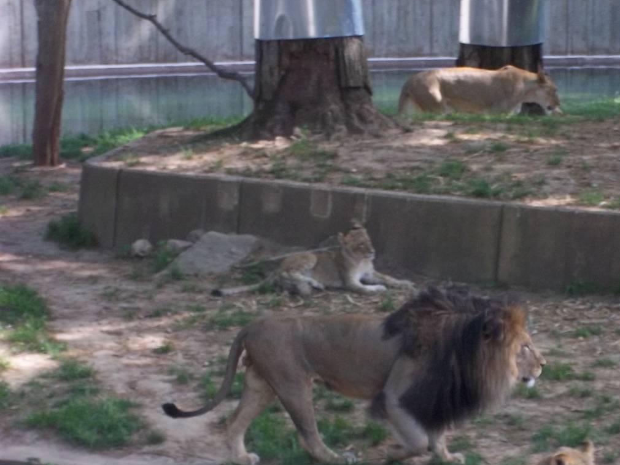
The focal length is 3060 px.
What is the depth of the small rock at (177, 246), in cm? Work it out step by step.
Opposite edges: (163, 243), (192, 245)
True span ≈ 27.6 cm
Apparent span = √((192 - 163)² + (245 - 243)²) = 29 px
Distance = focal length × true span / apparent span = 3060 × 27.6 / 29 = 2912.3 cm
